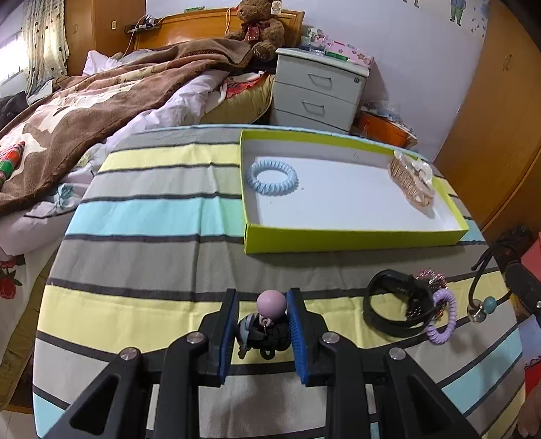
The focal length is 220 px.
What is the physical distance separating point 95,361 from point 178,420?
0.417 ft

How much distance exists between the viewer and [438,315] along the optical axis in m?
0.149

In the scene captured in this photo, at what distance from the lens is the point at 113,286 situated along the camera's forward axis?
0.137 meters

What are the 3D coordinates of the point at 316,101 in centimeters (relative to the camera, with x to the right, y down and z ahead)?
(20.6, -52.8, 88.3)

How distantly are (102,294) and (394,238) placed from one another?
0.832 ft

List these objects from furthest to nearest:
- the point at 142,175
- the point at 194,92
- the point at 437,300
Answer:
the point at 194,92, the point at 142,175, the point at 437,300

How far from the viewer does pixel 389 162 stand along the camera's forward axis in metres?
0.297

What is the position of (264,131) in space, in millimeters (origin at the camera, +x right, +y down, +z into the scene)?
(-6, -105, 252)

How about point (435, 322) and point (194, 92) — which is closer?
point (435, 322)

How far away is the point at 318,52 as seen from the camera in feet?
2.814

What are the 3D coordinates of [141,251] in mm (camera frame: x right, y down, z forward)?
(-107, 25, 162)

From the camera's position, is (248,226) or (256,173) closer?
(248,226)

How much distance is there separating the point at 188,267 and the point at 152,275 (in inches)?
1.17

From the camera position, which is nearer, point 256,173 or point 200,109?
point 256,173

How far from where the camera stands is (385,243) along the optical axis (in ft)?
0.619

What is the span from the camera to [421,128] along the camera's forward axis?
1098mm

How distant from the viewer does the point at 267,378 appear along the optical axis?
115 mm

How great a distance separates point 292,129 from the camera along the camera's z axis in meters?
0.335

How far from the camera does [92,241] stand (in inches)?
6.26

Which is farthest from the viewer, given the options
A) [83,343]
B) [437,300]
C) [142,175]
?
[142,175]

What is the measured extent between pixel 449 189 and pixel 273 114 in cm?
87.6

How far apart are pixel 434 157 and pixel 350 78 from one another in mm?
881

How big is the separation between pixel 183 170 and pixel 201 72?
61.7cm
